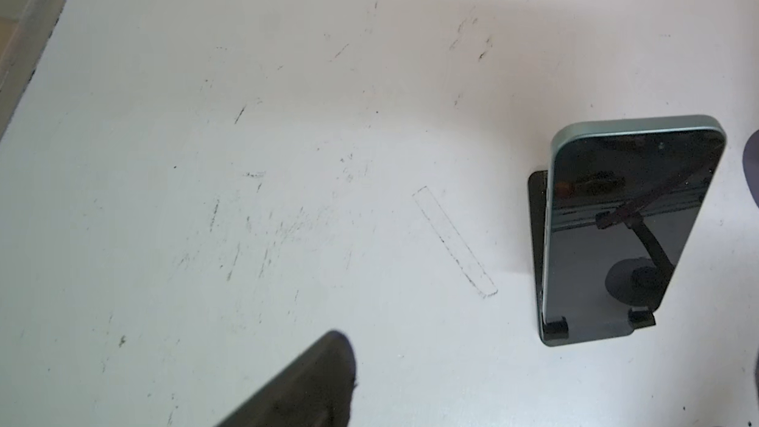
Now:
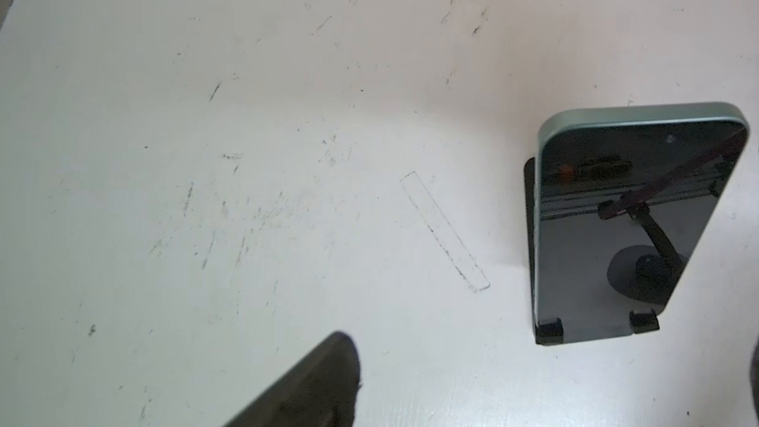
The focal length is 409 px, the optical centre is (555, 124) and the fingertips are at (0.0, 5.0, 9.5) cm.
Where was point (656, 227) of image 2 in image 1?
[650, 235]
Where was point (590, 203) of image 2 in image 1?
[587, 216]
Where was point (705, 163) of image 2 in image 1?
[693, 175]
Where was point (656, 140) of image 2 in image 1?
[647, 154]
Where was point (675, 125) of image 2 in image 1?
[666, 135]
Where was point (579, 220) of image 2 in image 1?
[577, 232]
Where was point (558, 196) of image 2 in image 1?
[558, 210]
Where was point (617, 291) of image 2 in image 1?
[615, 298]
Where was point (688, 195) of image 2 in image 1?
[679, 207]
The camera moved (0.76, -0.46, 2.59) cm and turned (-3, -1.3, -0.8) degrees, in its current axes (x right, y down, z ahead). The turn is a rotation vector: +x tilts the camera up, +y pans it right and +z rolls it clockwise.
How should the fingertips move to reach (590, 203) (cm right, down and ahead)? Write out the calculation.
Match in image 1: (587, 216)
Lens distortion: small
Corrected for the turn = (587, 216) rotated by (3, 1.3, 0.8) degrees = (595, 194)
Shift in y = 194 - 203 = -9 px, too small to triangulate
Depth by eye ≈ 16.5 cm
Right of the camera ≈ 1.4 cm
Down from the camera ≈ 3.0 cm
Offset = (right, down, depth) - fingertips = (1.4, 3.0, 16.5) - (0.0, 5.0, 9.5) = (1.4, -2.0, 7.0) cm
Would the fingertips close on that exact spot? no
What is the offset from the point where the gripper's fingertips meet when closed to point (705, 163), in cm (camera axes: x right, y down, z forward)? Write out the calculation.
Match in image 1: (693, 175)
Lens distortion: small
Corrected for the turn = (693, 175) rotated by (3, 1.3, 0.8) degrees = (702, 156)
Shift in y = 156 - 163 = -7 px, too small to triangulate
Depth by eye ≈ 15.5 cm
Right of the camera = (x - centre x) * depth / focal length = (705 - 555) * 15.5 / 409 = 5.7 cm
Down from the camera = (y - centre y) * depth / focal length = (163 - 124) * 15.5 / 409 = 1.5 cm
Offset = (right, down, depth) - fingertips = (5.7, 1.5, 15.5) - (0.0, 5.0, 9.5) = (5.7, -3.5, 6.0) cm
Would the fingertips close on that exact spot? no
